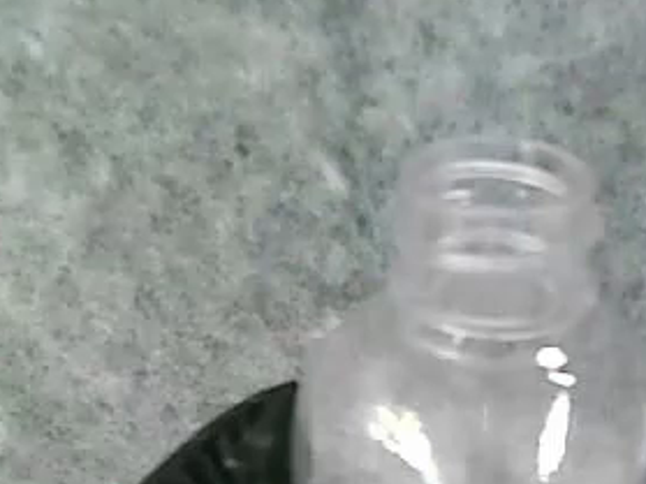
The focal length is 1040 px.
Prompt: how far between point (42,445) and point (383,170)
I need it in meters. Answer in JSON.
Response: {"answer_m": 0.069}

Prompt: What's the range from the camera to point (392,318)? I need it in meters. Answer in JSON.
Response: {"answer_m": 0.125}

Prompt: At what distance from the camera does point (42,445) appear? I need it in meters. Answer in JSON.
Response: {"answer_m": 0.159}

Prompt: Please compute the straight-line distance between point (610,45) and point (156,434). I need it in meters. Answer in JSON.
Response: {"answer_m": 0.084}

